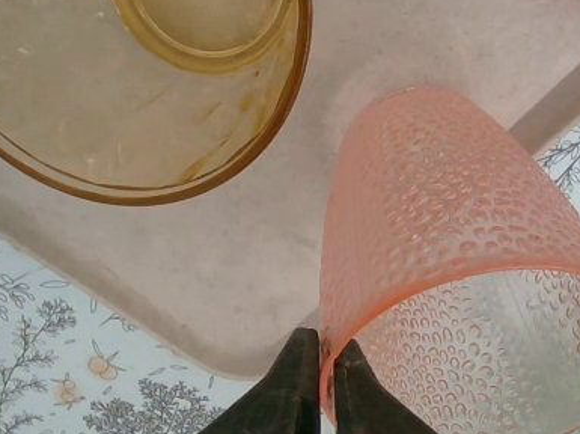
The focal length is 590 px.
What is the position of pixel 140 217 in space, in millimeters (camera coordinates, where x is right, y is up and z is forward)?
(-60, -1, 244)

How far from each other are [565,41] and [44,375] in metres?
0.27

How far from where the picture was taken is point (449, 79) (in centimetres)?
20.6

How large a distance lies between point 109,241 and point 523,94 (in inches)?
6.76

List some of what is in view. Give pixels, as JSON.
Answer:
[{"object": "orange dimpled glass", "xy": [463, 255]}]

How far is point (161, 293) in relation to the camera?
26.0 cm

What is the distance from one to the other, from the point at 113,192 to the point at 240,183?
9.7cm

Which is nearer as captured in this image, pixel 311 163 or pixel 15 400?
pixel 311 163

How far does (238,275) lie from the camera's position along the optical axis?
0.825 feet

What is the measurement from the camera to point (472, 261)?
117 mm

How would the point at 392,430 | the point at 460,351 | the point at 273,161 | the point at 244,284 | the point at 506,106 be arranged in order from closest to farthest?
the point at 392,430 → the point at 460,351 → the point at 506,106 → the point at 273,161 → the point at 244,284

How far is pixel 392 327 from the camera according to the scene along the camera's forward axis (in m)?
0.19

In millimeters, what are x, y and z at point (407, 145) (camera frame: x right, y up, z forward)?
(33, 20, 168)

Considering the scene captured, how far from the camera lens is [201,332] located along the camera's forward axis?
26.7 cm

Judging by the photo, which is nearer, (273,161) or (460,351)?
(460,351)

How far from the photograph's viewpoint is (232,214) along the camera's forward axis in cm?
23.9

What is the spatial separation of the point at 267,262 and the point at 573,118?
0.420 ft

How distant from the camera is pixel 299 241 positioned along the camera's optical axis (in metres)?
0.24
